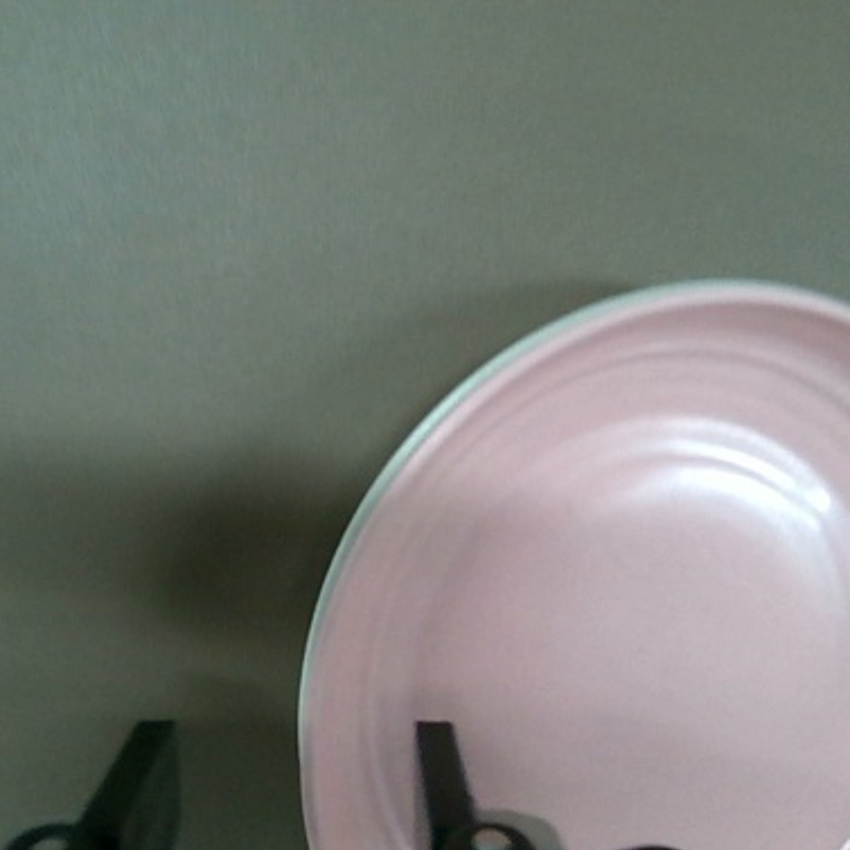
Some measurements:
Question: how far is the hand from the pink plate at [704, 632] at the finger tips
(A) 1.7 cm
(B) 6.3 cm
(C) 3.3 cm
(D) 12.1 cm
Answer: D

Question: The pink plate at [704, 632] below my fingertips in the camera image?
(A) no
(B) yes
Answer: A

